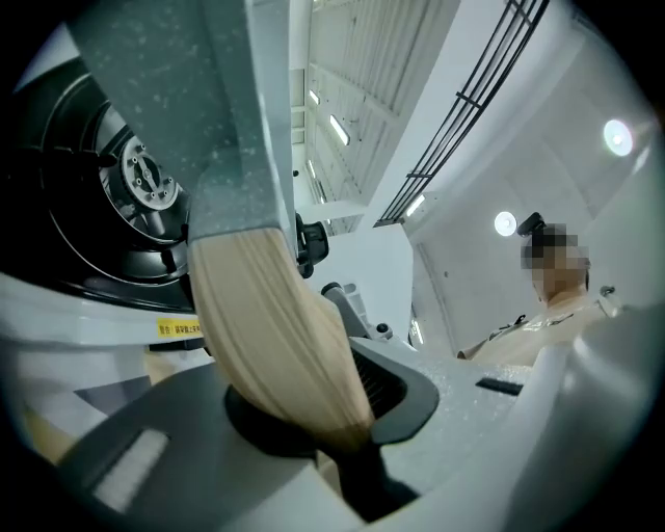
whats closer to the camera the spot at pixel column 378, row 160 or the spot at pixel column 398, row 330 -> The spot at pixel column 378, row 160
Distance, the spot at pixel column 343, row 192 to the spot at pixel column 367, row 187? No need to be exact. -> Approx. 1.5 meters
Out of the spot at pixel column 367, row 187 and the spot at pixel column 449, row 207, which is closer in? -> The spot at pixel column 367, row 187
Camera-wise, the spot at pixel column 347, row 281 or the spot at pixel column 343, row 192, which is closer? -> The spot at pixel column 347, row 281
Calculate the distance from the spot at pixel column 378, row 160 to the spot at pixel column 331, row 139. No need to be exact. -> Approx. 2.7 meters
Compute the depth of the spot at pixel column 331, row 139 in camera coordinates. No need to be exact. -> Approx. 3.7 meters
